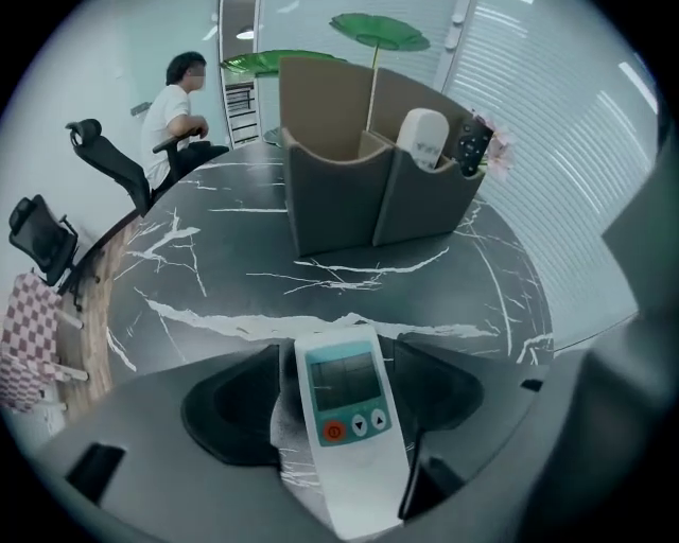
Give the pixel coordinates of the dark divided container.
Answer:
(350,191)

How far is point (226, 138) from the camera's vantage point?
1340mm

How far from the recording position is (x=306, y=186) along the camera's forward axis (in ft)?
0.36

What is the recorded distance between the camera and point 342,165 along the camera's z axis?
106mm

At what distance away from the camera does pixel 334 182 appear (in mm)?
115

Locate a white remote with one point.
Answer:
(422, 138)

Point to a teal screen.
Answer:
[346,383]

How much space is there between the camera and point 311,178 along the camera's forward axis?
0.11m

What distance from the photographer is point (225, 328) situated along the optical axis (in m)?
0.12

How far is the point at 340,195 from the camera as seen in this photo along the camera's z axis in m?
0.13
